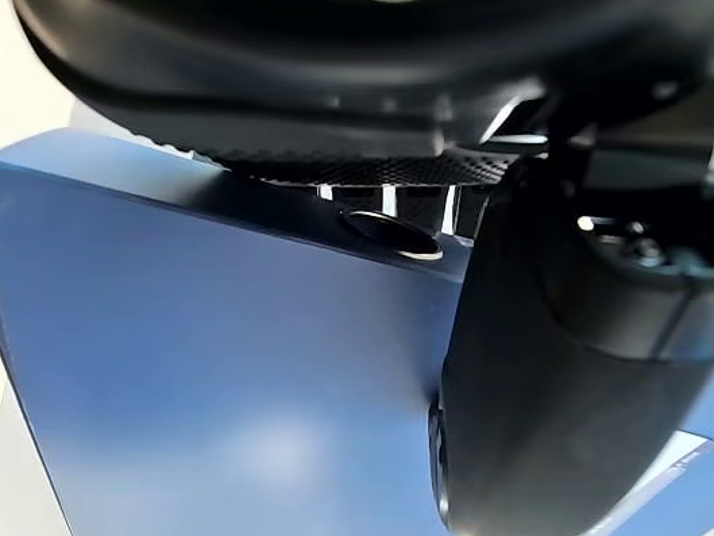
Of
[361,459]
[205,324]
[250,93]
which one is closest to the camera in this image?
[250,93]

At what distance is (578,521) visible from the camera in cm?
5.9

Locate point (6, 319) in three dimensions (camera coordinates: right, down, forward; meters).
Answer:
(-0.069, 0.010, 0.084)

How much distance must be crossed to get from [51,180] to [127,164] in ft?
0.04

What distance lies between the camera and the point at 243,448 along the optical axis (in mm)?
118

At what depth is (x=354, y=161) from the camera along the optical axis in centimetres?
7.5

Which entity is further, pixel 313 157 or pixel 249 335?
pixel 249 335

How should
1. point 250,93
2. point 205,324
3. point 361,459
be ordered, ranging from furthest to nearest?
point 361,459
point 205,324
point 250,93

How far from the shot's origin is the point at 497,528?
6.4 centimetres

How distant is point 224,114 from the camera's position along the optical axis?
59 mm

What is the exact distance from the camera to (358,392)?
103 millimetres

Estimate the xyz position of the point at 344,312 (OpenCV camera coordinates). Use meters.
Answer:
(-0.003, 0.010, 0.088)

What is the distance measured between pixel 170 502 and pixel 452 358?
0.410ft

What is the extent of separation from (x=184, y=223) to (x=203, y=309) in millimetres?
20

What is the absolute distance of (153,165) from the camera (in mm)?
80

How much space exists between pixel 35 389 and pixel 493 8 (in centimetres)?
11.5

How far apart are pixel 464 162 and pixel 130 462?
123 millimetres

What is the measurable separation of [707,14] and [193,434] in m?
0.13

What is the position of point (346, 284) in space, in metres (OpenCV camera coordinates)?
(-0.002, 0.003, 0.084)

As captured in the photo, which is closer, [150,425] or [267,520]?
[150,425]

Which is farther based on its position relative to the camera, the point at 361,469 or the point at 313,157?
the point at 361,469

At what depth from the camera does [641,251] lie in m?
0.04

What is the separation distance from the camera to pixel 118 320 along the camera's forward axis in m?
0.08
